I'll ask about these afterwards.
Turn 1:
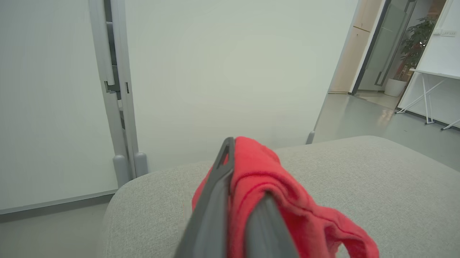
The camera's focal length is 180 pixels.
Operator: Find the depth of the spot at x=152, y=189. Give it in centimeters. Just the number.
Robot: 37.3
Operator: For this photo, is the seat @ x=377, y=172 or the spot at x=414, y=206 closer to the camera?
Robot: spot at x=414, y=206
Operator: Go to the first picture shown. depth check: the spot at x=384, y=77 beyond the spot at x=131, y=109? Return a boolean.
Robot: true
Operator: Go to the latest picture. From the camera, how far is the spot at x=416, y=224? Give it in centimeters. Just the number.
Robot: 35.5
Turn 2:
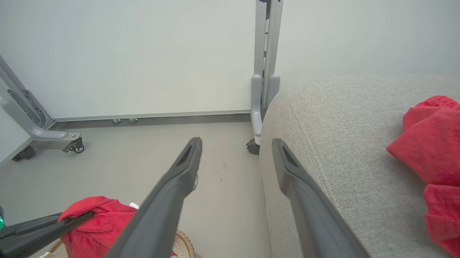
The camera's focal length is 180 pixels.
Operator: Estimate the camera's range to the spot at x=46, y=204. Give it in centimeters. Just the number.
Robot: 55.8
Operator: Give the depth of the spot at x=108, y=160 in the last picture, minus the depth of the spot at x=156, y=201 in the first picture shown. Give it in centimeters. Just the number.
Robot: 34.3
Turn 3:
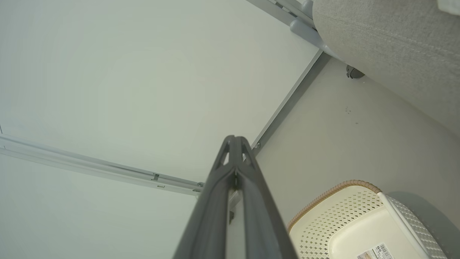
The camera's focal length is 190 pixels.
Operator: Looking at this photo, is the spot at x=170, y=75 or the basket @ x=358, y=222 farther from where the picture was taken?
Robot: spot at x=170, y=75
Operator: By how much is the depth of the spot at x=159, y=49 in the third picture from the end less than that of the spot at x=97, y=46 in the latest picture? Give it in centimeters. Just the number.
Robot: 10.0
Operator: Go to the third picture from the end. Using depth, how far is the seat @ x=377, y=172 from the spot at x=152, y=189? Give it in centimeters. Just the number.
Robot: 61.6
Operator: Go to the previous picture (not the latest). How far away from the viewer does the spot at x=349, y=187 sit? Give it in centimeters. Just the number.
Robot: 19.2
